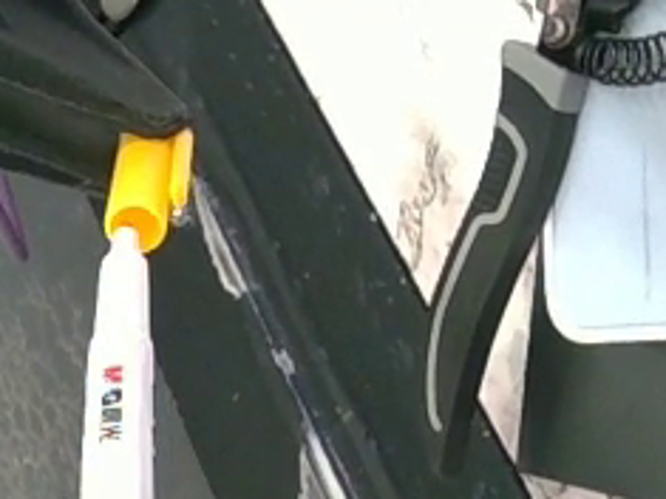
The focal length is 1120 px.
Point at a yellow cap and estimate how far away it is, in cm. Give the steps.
Pixel: (151, 182)
Endpoints: (114, 180), (189, 195)
Span in the image = √((189 - 114)² + (195 - 180)²) = 76 px
Actual span ≈ 1.4 cm
Distance = focal length · actual span / span in the image = 1120 · 1.4 / 76 = 20.6 cm
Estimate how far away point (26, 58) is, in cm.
19.7
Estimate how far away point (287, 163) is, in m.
0.396
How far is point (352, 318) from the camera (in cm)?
37.4
